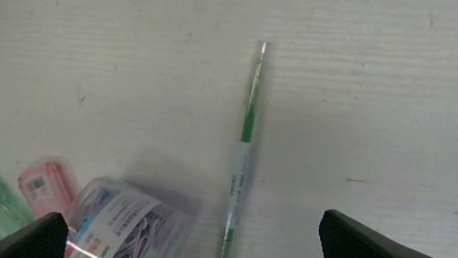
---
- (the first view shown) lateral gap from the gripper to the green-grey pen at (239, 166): Right: 2.4 cm.
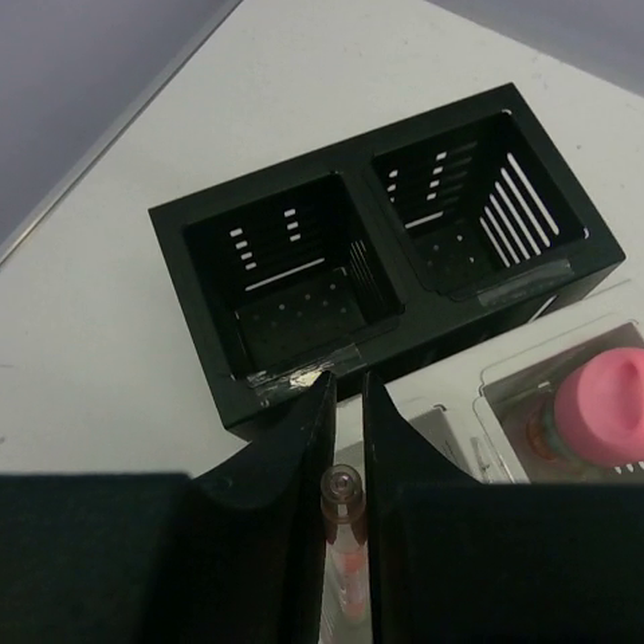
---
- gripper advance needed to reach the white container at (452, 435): 2.2 cm.
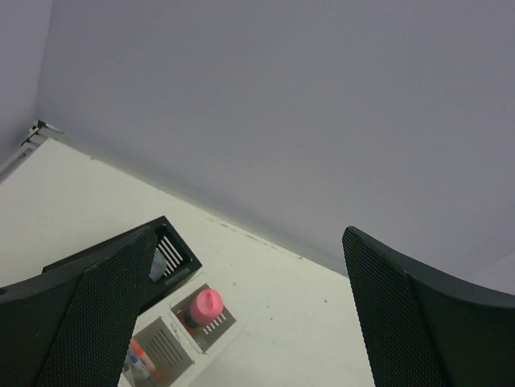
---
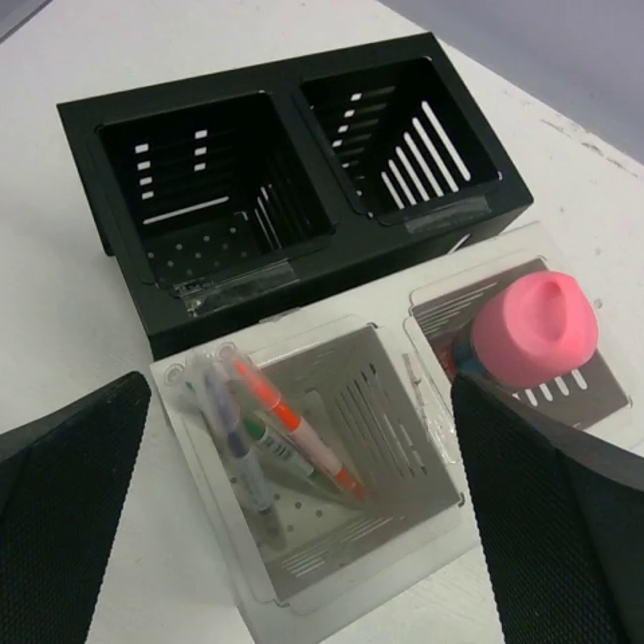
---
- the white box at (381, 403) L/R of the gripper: Right.
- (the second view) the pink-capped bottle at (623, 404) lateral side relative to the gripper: Right.
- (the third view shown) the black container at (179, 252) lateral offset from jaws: Left: 12.6 cm.
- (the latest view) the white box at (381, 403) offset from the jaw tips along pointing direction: 4.4 cm.
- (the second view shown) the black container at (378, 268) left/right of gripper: Right.
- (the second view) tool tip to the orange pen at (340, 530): 4.3 cm.
